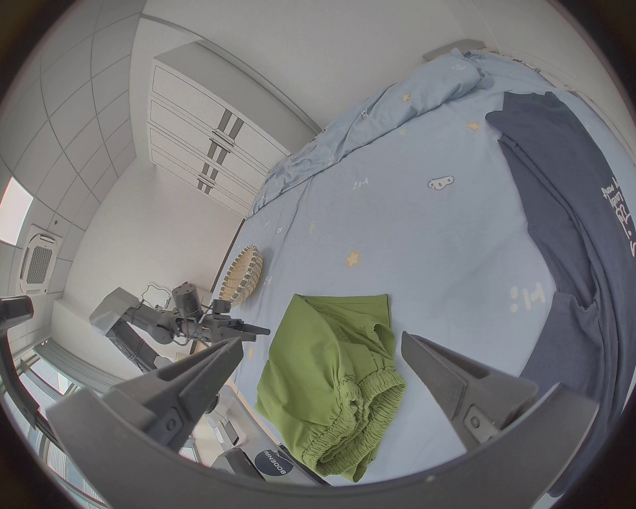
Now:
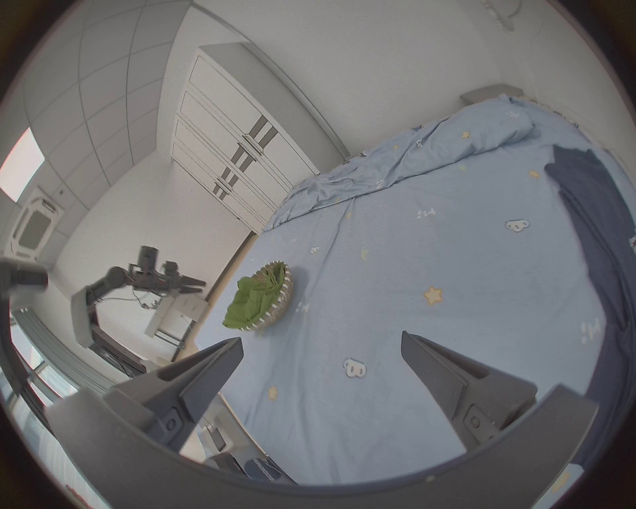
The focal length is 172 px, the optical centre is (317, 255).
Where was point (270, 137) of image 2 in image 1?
[238, 128]
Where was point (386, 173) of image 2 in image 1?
[335, 149]
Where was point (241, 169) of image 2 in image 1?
[219, 162]
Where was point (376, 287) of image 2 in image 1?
[315, 257]
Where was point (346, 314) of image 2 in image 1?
[294, 282]
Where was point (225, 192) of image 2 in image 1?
[208, 186]
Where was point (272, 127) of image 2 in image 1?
[238, 118]
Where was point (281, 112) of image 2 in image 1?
[244, 102]
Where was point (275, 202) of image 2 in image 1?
[256, 188]
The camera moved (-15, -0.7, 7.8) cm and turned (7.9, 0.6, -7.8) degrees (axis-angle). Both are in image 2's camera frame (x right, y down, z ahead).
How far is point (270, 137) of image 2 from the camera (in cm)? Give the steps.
Same point in image 1: (238, 128)
Lens distortion: too large to triangulate
Depth ≈ 119.0 cm
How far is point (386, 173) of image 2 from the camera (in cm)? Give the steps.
Same point in image 1: (335, 149)
Lens distortion: too large to triangulate
Depth ≈ 60.2 cm
